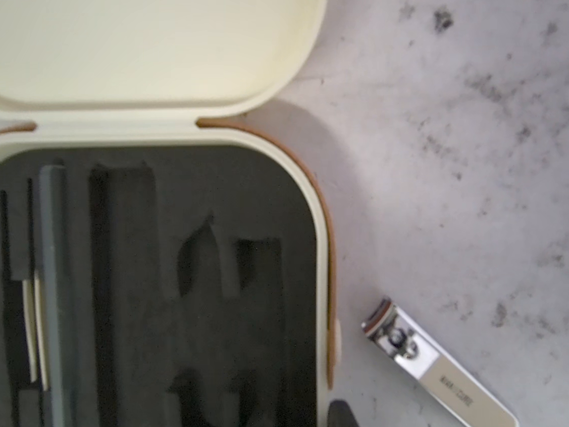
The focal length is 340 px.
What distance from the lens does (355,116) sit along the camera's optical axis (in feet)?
0.34

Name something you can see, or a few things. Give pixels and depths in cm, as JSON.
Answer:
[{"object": "loose clippers", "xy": [444, 379], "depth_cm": 9.4}, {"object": "grey file", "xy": [59, 326], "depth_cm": 9.5}]

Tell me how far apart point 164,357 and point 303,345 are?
0.04m

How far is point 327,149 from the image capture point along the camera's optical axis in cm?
10.3

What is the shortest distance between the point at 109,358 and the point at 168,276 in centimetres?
2.9

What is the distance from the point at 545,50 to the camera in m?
0.10

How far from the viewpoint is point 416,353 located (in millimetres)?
92

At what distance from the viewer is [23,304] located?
0.10 metres

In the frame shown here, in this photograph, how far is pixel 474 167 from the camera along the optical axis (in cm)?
10.0

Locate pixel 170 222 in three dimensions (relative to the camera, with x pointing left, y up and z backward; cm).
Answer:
(2.9, -0.2, -8.8)

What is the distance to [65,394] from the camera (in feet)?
0.32

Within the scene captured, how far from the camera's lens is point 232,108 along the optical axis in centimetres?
8.8

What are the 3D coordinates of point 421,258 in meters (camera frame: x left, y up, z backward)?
(-0.042, -0.013, -0.102)

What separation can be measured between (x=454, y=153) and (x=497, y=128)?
14mm

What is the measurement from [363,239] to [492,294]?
4.2 cm
